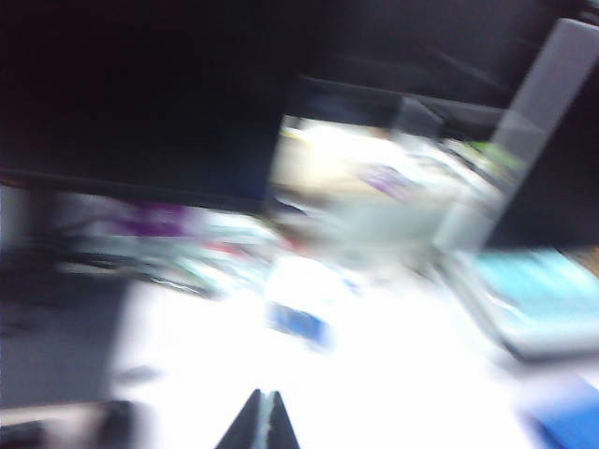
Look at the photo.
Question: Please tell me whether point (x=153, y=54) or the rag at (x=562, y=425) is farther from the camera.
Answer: the rag at (x=562, y=425)

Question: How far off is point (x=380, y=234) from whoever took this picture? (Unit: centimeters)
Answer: 81.2 cm

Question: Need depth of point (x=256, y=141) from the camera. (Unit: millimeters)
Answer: 407 mm

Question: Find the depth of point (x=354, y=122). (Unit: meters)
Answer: 0.839 m

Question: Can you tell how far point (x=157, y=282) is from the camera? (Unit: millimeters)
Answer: 686 mm

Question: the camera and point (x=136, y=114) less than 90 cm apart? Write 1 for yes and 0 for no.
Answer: 1

